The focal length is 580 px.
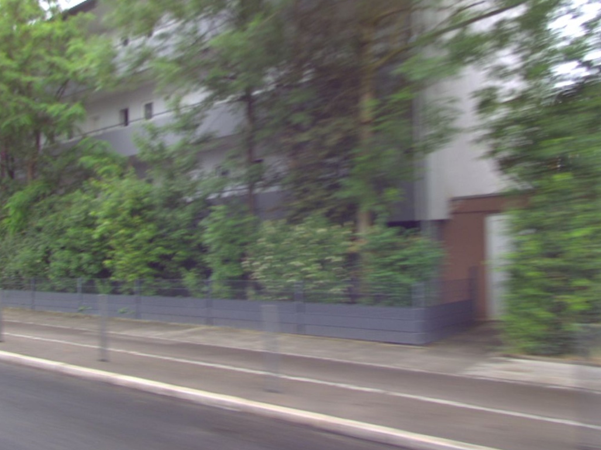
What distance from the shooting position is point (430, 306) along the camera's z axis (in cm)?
1013

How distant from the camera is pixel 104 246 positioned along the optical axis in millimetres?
15765

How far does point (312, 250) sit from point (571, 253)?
4621mm

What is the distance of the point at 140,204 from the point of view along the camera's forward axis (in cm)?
1440

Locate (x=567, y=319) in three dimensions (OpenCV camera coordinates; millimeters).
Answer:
(3814, 1332, 8709)

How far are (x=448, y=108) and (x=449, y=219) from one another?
236cm

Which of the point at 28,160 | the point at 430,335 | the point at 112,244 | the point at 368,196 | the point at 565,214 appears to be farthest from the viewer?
the point at 28,160

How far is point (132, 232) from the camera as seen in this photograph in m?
14.9

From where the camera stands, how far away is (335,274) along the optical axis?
36.8ft

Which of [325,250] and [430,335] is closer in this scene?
[430,335]

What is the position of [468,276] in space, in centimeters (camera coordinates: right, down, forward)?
(352, 106, 1266)

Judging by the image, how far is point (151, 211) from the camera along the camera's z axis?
47.6 ft

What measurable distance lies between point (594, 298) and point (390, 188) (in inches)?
176

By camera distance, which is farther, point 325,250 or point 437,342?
point 325,250

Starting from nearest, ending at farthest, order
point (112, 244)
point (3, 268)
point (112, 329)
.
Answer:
point (112, 329)
point (112, 244)
point (3, 268)

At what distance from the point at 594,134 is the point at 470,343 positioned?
12.4 ft

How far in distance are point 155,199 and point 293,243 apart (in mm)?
4626

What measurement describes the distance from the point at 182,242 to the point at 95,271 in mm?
3176

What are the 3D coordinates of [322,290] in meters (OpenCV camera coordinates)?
(0.40, 1.24, 11.42)

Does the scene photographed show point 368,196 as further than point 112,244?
No

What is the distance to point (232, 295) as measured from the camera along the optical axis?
44.3 feet

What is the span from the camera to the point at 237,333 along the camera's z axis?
11948 millimetres

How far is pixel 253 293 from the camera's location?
14675 millimetres
